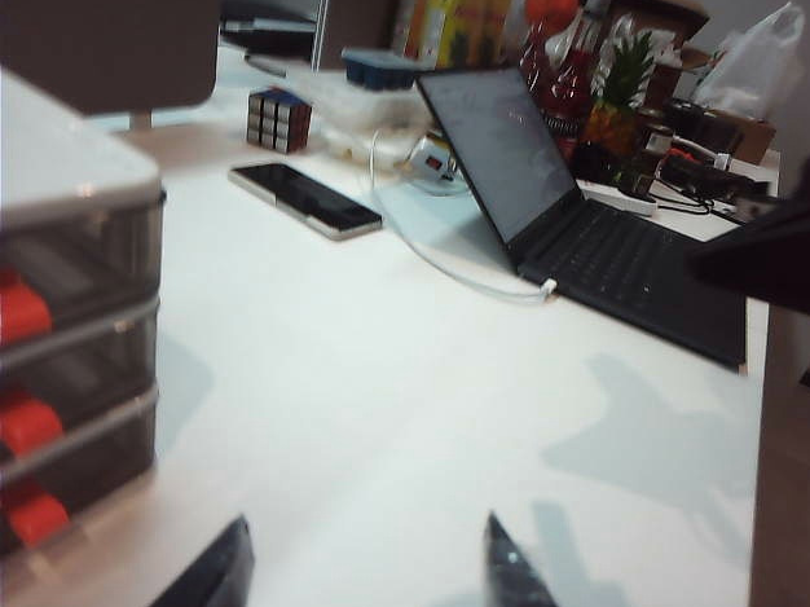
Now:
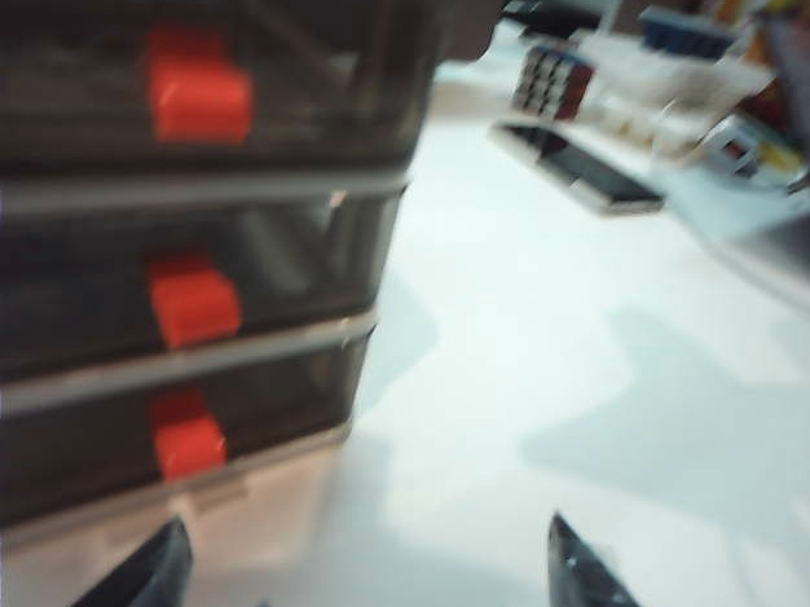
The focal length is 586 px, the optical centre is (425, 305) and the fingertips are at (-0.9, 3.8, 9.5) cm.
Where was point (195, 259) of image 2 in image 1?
[19, 394]
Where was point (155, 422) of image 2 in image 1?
[8, 506]
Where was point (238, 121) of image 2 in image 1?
[44, 321]
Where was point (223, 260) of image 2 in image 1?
[38, 386]
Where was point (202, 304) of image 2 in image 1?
[34, 425]
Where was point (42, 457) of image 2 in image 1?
out of view
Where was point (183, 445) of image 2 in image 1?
[34, 518]
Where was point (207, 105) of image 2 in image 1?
[24, 319]
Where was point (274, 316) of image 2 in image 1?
[83, 411]
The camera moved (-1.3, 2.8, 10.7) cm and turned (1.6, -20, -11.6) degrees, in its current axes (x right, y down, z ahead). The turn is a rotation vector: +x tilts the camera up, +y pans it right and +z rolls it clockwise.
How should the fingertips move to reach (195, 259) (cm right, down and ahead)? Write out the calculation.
Match in image 1: (19, 394)
Lens distortion: small
Corrected for the turn = (19, 394) rotated by (-1.6, 20, 11.6) degrees = (260, 344)
Disparity in y = 344 - 259 = 85 px
Pixels from centre = 344 - 305 = 39 px
Depth = (focal length * move down - pixels from centre * move ahead) / disparity = (586 * 2.8 - 39 * 10.7) / 85 = (1640.8 - 417.3) / 85 = 1223.5 / 85 = 14.4 cm
Right of the camera = (x - centre x) * depth / focal length = (195 - 425) * 14.4 / 586 = -5.7 cm
Down from the camera = (y - centre y) * depth / focal length = (259 - 305) * 14.4 / 586 = -1.1 cm
From the fingertips = (right, down, depth) - fingertips = (-5.7, -1.1, 14.4) - (-0.9, 3.8, 9.5) = (-4.8, -4.9, 4.9) cm
If I closed now, would that point be between the fingertips? no
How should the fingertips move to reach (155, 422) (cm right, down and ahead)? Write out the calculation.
Match in image 1: (8, 506)
Lens distortion: small
Corrected for the turn = (8, 506) rotated by (-1.6, 20, 11.6) degrees = (234, 434)
Disparity in x = 234 - 155 = 79 px
Pixels from centre = 234 - 425 = -191 px
Depth = (focal length * move right - pixels from centre * move ahead) / disparity = (586 * (-1.3) - (-191) * 10.7) / 79 = (-761.8 - (-2043.7)) / 79 = 1281.9 / 79 = 16.2 cm
Right of the camera = (x - centre x) * depth / focal length = (155 - 425) * 16.2 / 586 = -7.5 cm
Down from the camera = (y - centre y) * depth / focal length = (422 - 305) * 16.2 / 586 = 3.2 cm
From the fingertips = (right, down, depth) - fingertips = (-7.5, 3.2, 16.2) - (-0.9, 3.8, 9.5) = (-6.6, -0.6, 6.7) cm
If I closed now, would that point be between the fingertips? no
